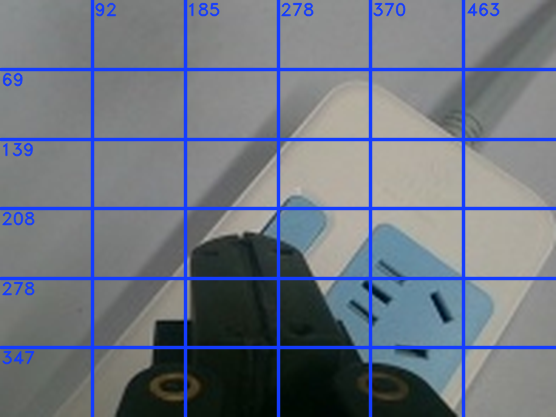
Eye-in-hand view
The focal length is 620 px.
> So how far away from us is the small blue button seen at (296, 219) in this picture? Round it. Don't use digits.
Sixteen centimetres.
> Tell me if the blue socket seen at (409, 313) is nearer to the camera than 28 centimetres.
Yes.
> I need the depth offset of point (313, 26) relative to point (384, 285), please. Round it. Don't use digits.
Six centimetres.
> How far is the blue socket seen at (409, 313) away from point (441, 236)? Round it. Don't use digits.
Two centimetres.
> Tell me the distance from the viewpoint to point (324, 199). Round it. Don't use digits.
Sixteen centimetres.
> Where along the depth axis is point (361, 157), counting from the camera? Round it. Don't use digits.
Seventeen centimetres.
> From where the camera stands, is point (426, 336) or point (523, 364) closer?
Point (426, 336).
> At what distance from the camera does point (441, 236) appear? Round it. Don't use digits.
Sixteen centimetres.
